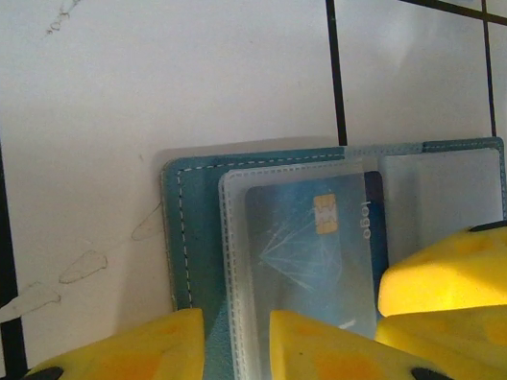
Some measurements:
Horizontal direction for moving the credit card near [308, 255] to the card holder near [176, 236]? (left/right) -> left
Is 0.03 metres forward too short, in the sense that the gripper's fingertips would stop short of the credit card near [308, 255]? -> no
